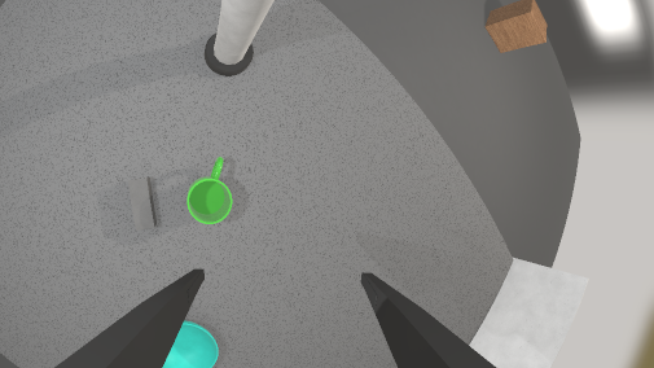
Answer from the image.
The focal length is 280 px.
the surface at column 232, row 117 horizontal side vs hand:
Left
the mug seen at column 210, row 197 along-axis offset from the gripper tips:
0.345 m
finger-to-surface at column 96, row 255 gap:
0.450 m
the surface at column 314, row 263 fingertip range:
0.444 m
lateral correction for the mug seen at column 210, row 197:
0.131 m to the left
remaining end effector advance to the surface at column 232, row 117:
0.368 m
